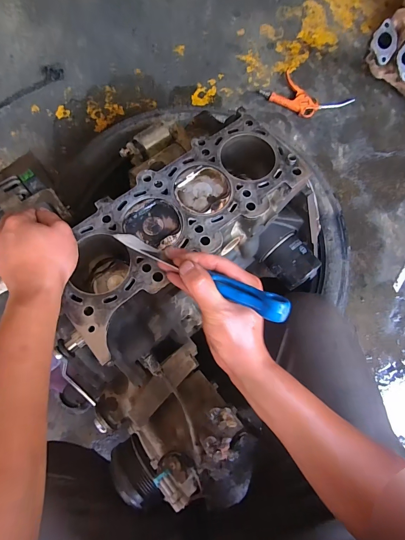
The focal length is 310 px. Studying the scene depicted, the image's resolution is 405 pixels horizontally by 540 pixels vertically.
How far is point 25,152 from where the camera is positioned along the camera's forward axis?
0.76 m

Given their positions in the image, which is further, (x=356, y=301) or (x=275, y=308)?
(x=356, y=301)

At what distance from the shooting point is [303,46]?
0.82m

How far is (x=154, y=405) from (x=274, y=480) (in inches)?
9.10

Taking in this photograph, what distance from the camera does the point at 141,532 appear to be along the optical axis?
1.334ft

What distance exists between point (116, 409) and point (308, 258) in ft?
1.20

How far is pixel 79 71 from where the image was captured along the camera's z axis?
2.604 feet

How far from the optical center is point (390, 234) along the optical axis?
0.77 m

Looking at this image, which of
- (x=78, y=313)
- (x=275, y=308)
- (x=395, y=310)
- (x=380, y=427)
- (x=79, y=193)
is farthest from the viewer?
(x=395, y=310)

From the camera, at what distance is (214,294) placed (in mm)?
290

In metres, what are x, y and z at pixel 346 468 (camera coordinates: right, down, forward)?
(0.137, 0.188, 0.290)

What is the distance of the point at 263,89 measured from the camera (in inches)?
31.15

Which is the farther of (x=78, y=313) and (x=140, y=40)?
(x=140, y=40)

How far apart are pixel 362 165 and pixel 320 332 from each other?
0.55 metres

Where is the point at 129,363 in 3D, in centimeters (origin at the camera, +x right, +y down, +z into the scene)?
(-9.5, 12.1, 39.7)

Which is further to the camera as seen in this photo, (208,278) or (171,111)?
(171,111)

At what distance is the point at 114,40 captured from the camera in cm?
81.3

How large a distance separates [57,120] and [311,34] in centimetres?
71.0

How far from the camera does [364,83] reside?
818mm

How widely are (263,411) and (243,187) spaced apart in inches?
10.42

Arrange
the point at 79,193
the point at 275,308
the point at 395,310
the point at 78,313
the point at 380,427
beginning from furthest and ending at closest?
the point at 395,310 → the point at 79,193 → the point at 380,427 → the point at 78,313 → the point at 275,308

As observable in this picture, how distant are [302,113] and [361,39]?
28.3 centimetres

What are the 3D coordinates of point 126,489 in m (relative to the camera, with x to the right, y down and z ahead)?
(-0.106, 0.306, 0.427)
